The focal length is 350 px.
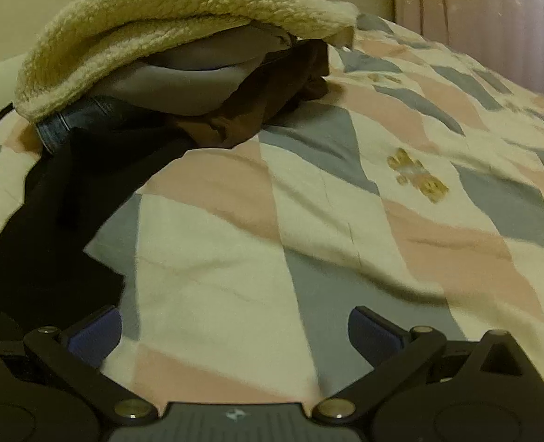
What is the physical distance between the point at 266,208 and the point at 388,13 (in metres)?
1.819

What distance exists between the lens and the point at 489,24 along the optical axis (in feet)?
4.023

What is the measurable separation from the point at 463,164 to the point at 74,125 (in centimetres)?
47.5

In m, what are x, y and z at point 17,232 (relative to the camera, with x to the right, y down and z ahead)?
(-0.208, 0.009, 0.231)

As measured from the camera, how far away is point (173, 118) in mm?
369

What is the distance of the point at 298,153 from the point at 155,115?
0.549ft

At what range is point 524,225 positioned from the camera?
31.1 cm

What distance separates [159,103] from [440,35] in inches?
67.29

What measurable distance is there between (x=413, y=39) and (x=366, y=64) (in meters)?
0.340

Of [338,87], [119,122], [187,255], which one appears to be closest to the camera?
[187,255]

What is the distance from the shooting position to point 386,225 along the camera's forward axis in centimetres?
31.4

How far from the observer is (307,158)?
1.174ft

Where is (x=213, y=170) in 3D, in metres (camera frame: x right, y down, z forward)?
(-0.055, -0.049, 0.327)

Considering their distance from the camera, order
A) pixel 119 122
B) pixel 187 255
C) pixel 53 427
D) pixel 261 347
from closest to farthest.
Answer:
pixel 53 427 → pixel 261 347 → pixel 187 255 → pixel 119 122

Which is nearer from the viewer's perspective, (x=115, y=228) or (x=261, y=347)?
(x=261, y=347)

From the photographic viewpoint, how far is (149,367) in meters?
0.210

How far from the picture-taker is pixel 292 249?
281 millimetres

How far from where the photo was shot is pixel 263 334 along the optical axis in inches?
8.71

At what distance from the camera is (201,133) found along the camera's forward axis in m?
0.364

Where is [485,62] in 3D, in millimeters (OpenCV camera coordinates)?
(1066, -770, 1346)

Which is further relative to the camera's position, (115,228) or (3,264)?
(115,228)

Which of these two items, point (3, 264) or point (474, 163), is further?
point (474, 163)

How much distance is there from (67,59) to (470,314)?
0.489m
